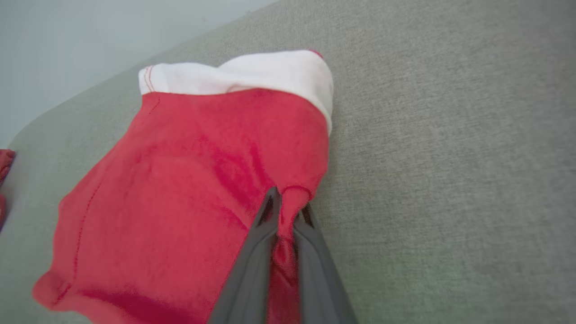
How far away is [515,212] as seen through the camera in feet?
0.316

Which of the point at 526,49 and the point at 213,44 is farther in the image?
the point at 213,44

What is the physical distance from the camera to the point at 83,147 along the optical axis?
0.269 metres

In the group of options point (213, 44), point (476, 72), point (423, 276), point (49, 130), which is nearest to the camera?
point (423, 276)

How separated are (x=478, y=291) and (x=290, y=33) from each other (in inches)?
8.72

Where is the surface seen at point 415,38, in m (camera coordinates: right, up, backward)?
(0.087, 0.096, -0.147)

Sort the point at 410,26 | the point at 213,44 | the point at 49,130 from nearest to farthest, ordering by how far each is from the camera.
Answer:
1. the point at 410,26
2. the point at 213,44
3. the point at 49,130

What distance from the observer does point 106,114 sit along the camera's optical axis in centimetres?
27.4

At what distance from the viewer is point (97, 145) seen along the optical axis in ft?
0.822

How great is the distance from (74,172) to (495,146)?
0.386 meters

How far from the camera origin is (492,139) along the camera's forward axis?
0.110 m

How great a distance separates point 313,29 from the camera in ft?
0.610

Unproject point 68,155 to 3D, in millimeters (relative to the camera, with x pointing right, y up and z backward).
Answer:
(-290, 30, -281)

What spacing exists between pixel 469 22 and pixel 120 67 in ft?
2.226

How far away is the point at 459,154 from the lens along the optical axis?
0.113 meters

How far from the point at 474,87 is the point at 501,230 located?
0.263 ft

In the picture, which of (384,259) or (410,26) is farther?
(410,26)

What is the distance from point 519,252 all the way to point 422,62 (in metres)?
0.118

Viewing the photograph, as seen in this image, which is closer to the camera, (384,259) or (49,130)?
(384,259)

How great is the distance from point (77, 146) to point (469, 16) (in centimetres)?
42.1

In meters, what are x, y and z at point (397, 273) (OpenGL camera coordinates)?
(0.053, -0.046, -0.106)

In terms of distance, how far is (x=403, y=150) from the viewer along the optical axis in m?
0.124

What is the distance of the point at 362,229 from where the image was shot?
0.118 meters
